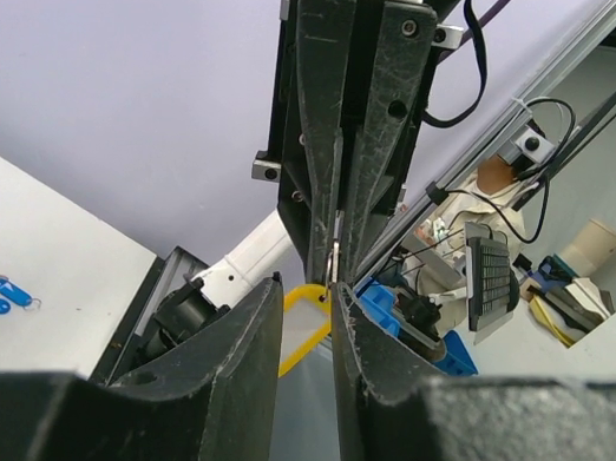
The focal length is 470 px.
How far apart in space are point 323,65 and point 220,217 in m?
0.68

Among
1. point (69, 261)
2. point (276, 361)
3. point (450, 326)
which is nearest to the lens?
point (276, 361)

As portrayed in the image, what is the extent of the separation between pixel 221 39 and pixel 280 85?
0.57m

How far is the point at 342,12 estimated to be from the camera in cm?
18.2

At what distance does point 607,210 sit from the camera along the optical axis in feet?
9.26

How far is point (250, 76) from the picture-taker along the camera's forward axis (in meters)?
0.75

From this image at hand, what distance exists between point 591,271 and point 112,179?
2.69 meters

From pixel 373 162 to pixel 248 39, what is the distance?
24.35 inches

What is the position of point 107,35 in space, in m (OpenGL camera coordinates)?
(-0.308, 0.300, -0.720)

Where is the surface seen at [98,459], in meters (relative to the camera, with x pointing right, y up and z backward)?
(-0.017, -0.019, -0.038)

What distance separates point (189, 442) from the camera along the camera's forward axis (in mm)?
52

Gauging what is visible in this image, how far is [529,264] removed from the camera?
9.623ft

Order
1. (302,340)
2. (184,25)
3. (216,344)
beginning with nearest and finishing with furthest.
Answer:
1. (216,344)
2. (302,340)
3. (184,25)

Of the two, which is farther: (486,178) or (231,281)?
(486,178)

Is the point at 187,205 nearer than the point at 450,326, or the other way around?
the point at 187,205

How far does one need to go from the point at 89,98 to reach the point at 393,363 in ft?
2.65

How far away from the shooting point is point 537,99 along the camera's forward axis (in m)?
0.72

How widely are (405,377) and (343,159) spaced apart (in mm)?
134

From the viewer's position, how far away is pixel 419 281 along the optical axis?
1.50 meters

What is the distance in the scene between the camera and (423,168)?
0.80m

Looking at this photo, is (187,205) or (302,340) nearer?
(302,340)

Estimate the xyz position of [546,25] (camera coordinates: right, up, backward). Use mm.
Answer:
(374, 321, -712)

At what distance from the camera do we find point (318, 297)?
168 mm
